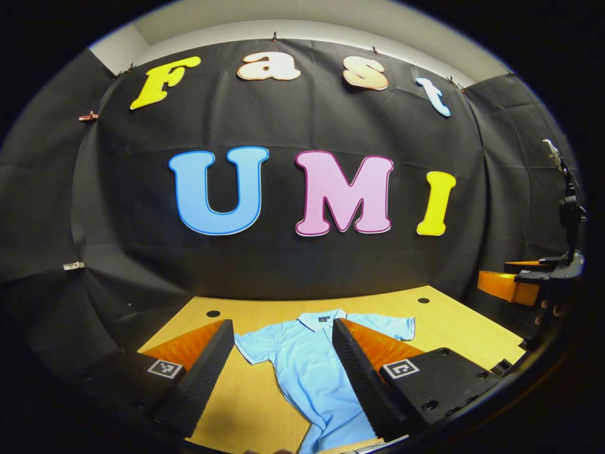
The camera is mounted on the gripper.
what's the real distance point [182, 349] to the light blue shirt at [310, 366]
A rough figure will do. -> Roughly 412 mm.
Please tell me the depth of the light blue shirt at [310, 366] as seen from the camera. A rough figure will do. -> Roughly 368 mm.
Range to point [348, 126]? A rough figure will do. -> Roughly 625 mm.
Given 300 mm, is point [190, 229] nearer the camera than that? Answer yes or no. -> No.
